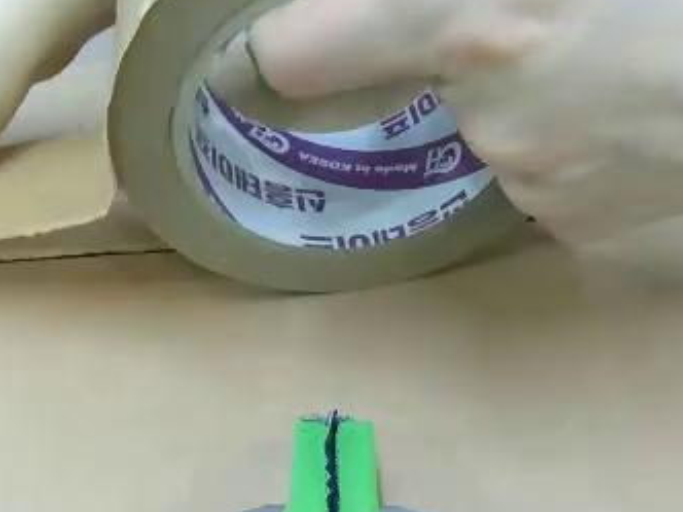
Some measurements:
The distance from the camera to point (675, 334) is 7.2 inches.
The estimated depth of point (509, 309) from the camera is 7.6 inches.
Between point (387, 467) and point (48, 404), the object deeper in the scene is point (48, 404).
